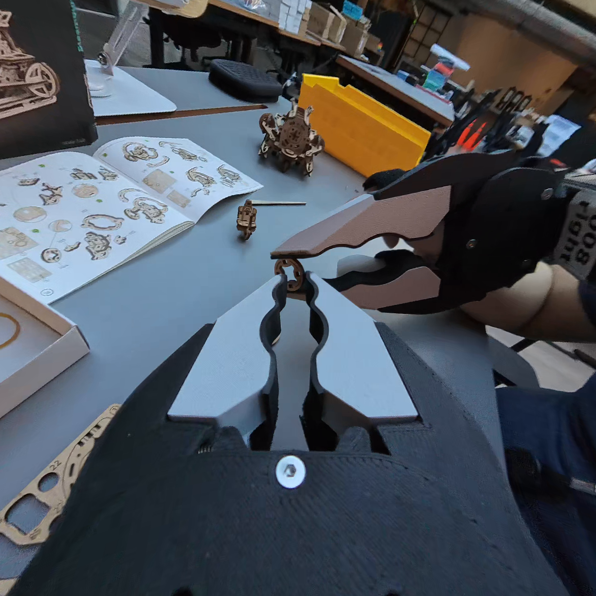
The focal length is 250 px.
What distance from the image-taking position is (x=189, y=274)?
0.755 feet

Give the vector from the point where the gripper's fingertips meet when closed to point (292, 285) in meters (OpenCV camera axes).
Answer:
(-0.003, 0.007, 0.003)

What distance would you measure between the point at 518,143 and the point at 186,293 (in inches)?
257.52

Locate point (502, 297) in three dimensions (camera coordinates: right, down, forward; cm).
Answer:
(24.7, 0.0, 30.2)

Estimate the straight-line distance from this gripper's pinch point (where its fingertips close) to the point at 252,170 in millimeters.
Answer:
317

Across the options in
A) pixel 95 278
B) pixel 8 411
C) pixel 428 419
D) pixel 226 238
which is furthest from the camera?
pixel 226 238

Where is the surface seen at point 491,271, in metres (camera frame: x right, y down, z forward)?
(0.119, -0.016, 0.154)

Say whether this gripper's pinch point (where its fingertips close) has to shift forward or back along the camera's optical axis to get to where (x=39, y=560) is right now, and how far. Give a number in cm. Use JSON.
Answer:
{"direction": "back", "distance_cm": 11.0}

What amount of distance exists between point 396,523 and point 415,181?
0.446ft

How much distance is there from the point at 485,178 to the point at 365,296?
0.283 feet

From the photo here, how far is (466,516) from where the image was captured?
0.04m

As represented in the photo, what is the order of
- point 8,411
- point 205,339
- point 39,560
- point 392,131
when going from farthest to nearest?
point 392,131
point 8,411
point 205,339
point 39,560

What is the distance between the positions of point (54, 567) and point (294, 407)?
6.17 inches

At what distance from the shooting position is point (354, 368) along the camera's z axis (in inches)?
3.02

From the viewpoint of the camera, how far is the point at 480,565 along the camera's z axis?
39 millimetres

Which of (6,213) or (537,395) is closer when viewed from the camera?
(6,213)

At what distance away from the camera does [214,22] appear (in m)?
1.81

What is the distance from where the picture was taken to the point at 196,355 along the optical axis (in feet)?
0.27

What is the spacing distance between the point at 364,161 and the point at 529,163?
46.3 centimetres

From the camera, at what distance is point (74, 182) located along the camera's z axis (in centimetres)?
23.6

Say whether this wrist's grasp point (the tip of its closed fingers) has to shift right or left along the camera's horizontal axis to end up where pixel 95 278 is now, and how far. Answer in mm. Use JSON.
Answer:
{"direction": "left", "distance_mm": 157}

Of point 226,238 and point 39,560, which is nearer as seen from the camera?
point 39,560

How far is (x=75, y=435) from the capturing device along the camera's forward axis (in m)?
0.14

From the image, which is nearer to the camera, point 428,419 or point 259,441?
point 428,419

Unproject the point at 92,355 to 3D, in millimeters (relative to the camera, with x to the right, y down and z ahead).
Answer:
(-135, 38, 163)

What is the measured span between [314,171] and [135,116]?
0.29 meters

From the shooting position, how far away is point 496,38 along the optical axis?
16.242 ft
